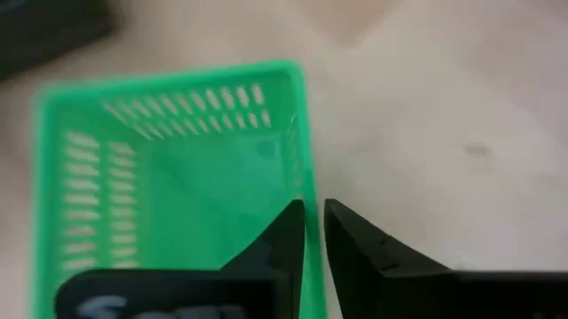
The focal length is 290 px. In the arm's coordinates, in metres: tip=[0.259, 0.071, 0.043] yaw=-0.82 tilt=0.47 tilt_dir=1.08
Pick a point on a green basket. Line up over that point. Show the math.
Green basket: pixel (169, 168)
Going straight down, the gripper lands at: (320, 202)
Gap right in the picture ≈ -0.091 m
Gap up in the picture ≈ 0.020 m
Picture right, in the arm's axes = (cos(yaw), sin(yaw)) = (cos(-0.82), sin(-0.82)) = (0.682, -0.731)
Picture up, in the arm's axes = (-sin(yaw), cos(yaw)) = (0.731, 0.682)
Move = gap right · picture right + gap up · picture up = -0.091 · (0.682, -0.731) + 0.020 · (0.731, 0.682) = (-0.047, 0.080) m
Goal = tip + move = (0.259, 0.071) + (-0.047, 0.080) = (0.212, 0.151) m
Length of the move = √((-0.047)² + 0.080²) = 0.093 m
Lined up to begin with (within 0.02 m)? 0.093 ≥ 0.02, so no
